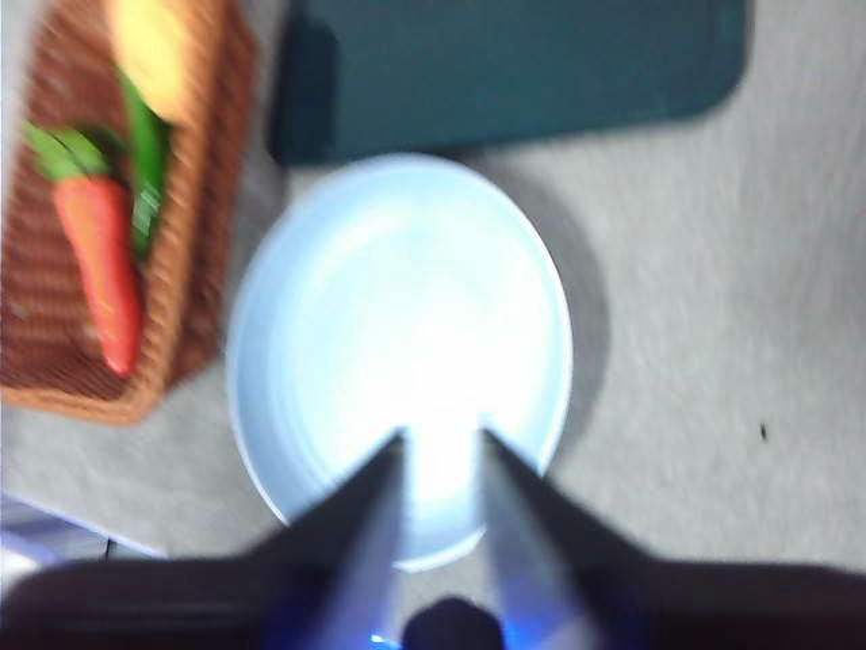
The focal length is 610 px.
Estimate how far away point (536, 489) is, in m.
0.099
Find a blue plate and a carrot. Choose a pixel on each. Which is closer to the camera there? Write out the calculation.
Blue plate: at (407, 327), depth ≈ 31.9 cm
Carrot: at (99, 264), depth ≈ 38.8 cm
Depths: 31.9 < 38.8
Answer: blue plate
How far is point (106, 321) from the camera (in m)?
0.384
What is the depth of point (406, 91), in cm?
32.7
